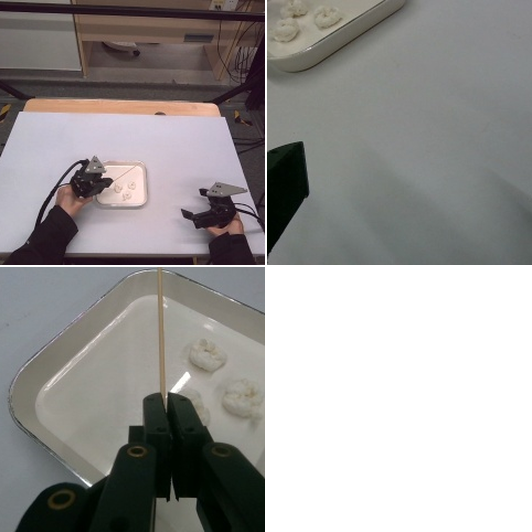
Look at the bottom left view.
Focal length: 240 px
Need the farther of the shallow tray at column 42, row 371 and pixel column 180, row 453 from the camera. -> the shallow tray at column 42, row 371
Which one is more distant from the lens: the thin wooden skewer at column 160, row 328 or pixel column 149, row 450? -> the thin wooden skewer at column 160, row 328
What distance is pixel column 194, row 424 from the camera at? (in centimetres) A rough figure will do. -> about 8 cm
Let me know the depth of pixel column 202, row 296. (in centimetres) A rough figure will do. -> about 17 cm
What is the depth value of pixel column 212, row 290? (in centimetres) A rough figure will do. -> about 17 cm
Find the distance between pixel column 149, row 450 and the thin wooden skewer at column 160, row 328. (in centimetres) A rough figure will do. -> about 12 cm
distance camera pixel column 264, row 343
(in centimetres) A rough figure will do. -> about 16 cm
